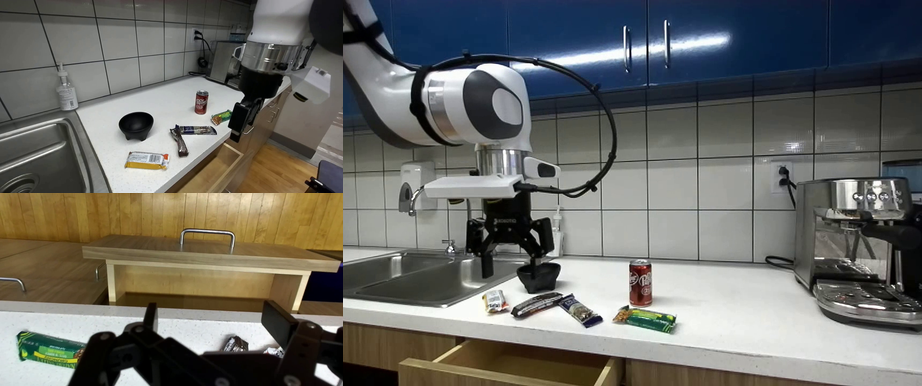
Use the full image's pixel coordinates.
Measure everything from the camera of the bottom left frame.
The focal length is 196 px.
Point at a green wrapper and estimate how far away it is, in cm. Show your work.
Position in the image: (50, 349)
Edge pixels: (46, 363), (51, 336)
Size in pixels = √((51 - 46)² + (363 - 336)²) = 27 px
Physical size ≈ 4.3 cm
Distance from the camera = focal length · physical size / size in pixels = 196 · 4.3 / 27 = 31.2 cm
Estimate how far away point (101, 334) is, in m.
0.109
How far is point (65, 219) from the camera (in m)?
1.063
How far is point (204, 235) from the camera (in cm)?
110.2
